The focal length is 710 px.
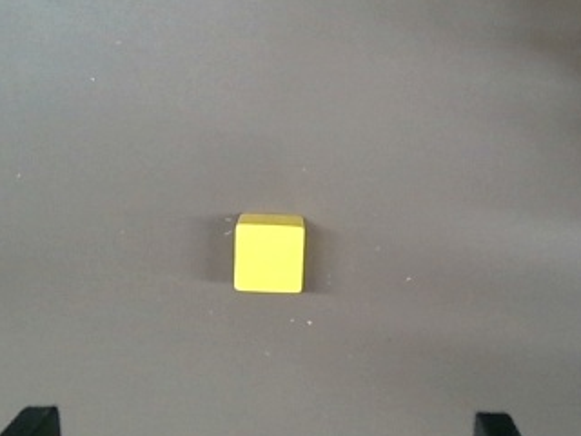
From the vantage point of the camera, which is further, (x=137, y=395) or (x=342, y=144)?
(x=137, y=395)

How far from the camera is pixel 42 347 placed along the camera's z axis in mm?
582

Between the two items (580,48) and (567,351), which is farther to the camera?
(567,351)

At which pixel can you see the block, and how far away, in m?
(271,253), 0.512 m

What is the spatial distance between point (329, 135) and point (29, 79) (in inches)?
9.28

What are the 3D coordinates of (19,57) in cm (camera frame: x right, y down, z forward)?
(-20.9, -12.4, 54.2)

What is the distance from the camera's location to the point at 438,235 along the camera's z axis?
55.9 centimetres

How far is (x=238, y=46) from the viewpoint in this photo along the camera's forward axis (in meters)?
0.537

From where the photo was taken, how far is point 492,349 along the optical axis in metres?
0.574

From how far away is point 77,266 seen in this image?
0.570m

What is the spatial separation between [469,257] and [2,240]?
372 millimetres

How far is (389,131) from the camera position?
0.545 m

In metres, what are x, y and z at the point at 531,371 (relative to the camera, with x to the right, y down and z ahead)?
(0.198, 0.126, 0.577)

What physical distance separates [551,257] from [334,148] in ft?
0.641

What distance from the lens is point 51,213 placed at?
0.563 meters

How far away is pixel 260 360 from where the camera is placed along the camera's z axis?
58.0 cm

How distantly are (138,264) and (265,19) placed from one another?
8.57 inches
